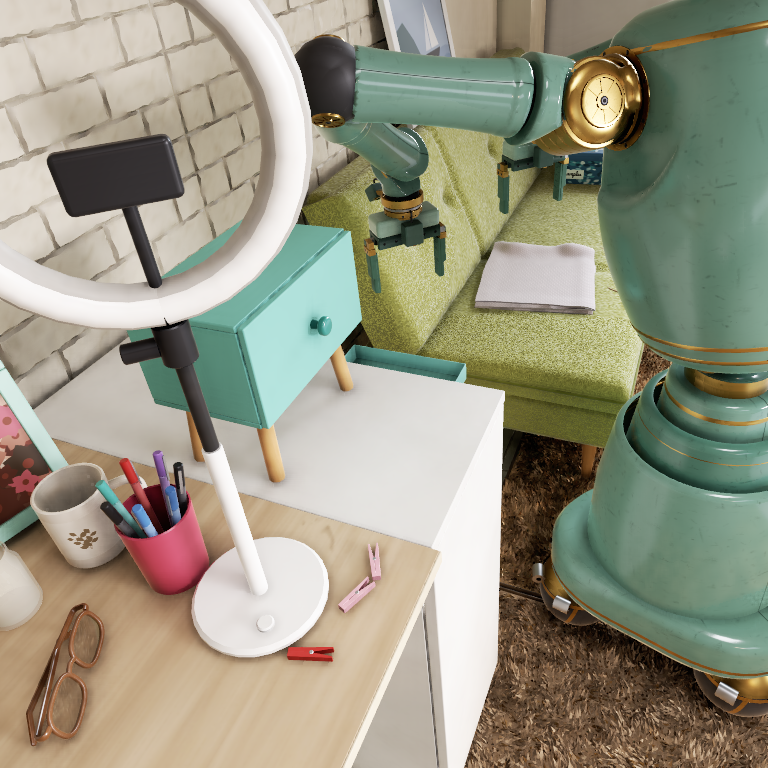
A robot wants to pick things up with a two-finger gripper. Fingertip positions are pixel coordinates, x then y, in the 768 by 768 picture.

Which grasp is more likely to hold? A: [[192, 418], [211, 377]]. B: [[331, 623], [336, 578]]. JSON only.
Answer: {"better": "A", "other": "slips"}

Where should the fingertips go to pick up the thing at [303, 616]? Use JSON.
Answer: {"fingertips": [[172, 403], [216, 390]]}

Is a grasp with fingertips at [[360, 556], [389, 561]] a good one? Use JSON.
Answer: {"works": true}

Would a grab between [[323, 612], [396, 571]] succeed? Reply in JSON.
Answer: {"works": false, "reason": "blocked"}

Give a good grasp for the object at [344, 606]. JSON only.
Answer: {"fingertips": [[355, 580], [384, 588]]}

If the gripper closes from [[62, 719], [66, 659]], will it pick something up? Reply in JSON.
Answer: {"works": false, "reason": "too_narrow"}

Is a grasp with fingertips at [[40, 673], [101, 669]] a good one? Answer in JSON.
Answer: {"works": true}

